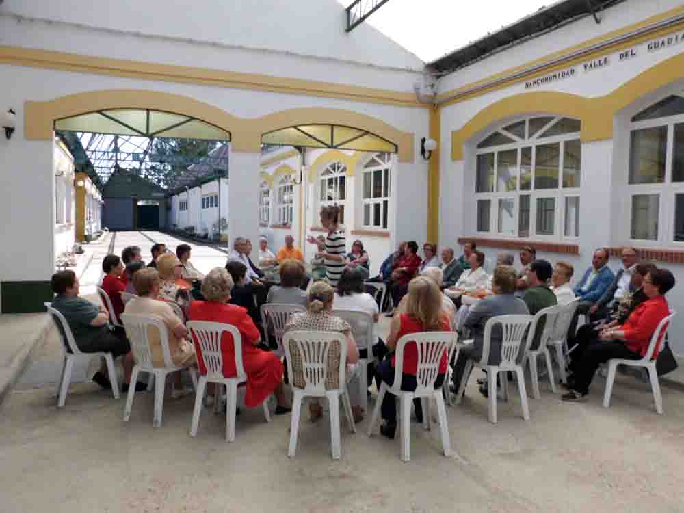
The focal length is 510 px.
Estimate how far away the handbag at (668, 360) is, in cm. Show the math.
Endpoints: (666, 340), (666, 374)
Real size ~ 29.4 cm
Size in the image = 374 - 340 = 34 px
Depth = focal length * real size / size in the image = 510 * 29.4 / 34 = 441.0 cm
